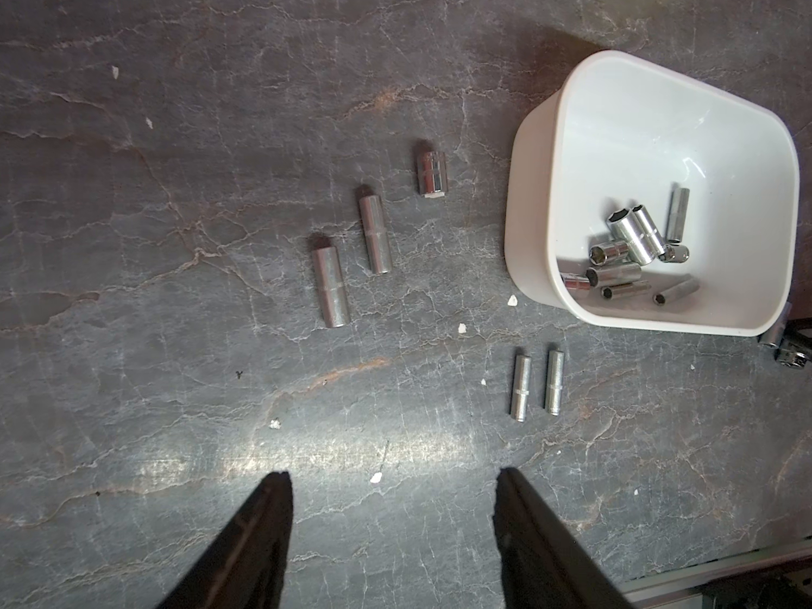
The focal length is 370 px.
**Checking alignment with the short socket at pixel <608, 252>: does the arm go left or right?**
Right

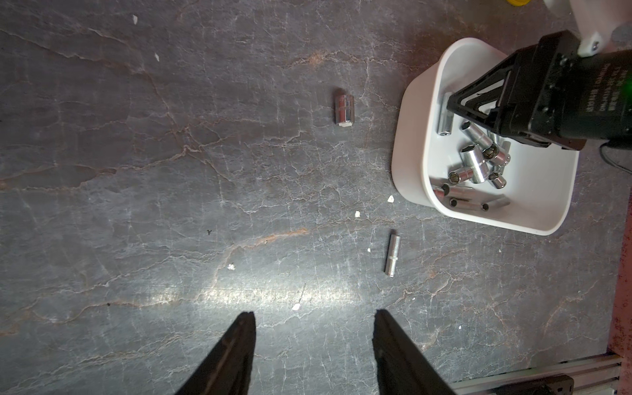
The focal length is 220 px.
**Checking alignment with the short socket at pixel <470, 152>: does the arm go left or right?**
Right

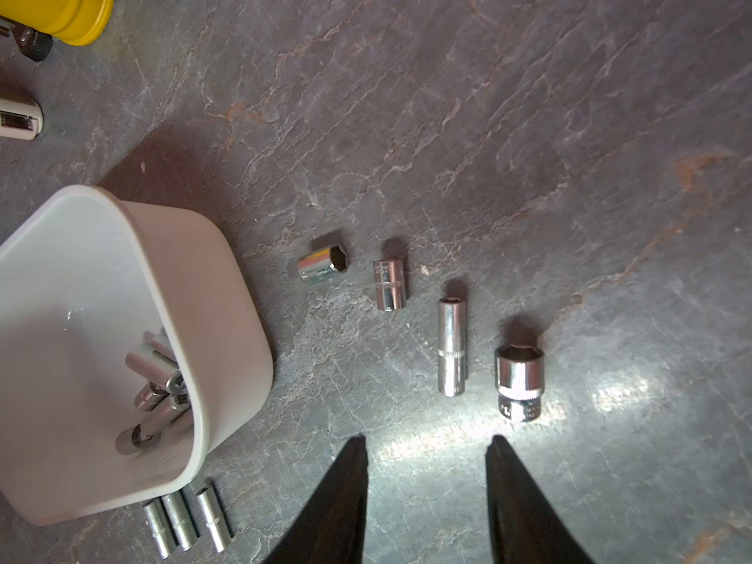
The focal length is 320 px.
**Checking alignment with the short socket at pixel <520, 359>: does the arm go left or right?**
Right

